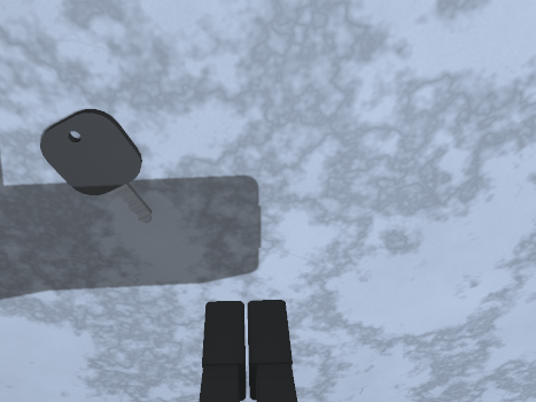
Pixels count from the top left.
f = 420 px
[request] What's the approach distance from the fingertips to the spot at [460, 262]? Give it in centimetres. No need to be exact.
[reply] 5
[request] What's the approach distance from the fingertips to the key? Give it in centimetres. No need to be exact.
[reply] 5
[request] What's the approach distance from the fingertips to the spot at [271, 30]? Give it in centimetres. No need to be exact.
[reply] 5
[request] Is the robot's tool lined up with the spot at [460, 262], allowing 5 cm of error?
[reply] no
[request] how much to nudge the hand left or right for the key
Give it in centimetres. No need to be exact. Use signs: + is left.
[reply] 5
